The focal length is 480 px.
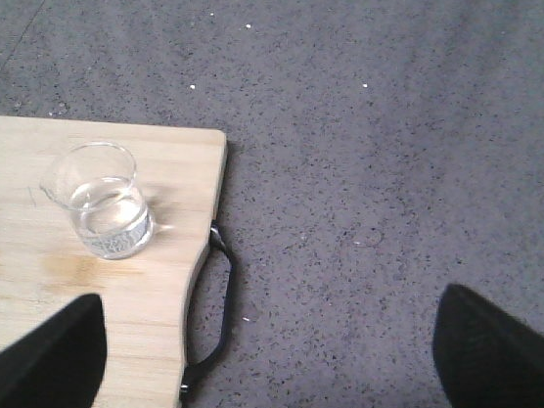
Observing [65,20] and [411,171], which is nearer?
[411,171]

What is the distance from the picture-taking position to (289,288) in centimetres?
31.6

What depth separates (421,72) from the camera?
1.451 feet

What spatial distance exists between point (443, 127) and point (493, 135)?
4.0 centimetres

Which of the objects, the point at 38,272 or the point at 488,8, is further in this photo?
the point at 488,8

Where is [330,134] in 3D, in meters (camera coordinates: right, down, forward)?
(0.049, -0.058, 0.397)

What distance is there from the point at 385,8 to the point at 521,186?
0.804 feet

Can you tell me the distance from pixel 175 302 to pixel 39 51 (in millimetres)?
306

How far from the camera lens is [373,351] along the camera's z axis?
293 millimetres

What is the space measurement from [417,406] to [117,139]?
27.5 cm

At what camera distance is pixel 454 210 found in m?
0.353

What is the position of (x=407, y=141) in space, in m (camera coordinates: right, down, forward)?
(0.112, -0.052, 0.393)

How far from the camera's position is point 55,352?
88mm

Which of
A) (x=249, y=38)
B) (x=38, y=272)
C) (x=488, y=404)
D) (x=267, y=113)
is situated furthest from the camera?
(x=249, y=38)

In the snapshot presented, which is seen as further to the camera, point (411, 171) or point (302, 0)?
point (302, 0)

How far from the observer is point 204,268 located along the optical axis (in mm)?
324

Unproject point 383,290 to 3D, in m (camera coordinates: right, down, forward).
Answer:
(0.073, 0.057, 0.316)

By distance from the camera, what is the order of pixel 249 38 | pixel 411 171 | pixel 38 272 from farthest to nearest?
1. pixel 249 38
2. pixel 411 171
3. pixel 38 272

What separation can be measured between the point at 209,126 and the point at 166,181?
79mm

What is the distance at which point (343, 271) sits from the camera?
1.063ft

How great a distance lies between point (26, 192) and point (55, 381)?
0.933 ft

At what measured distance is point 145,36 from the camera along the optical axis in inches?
18.50

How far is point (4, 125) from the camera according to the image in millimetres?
373
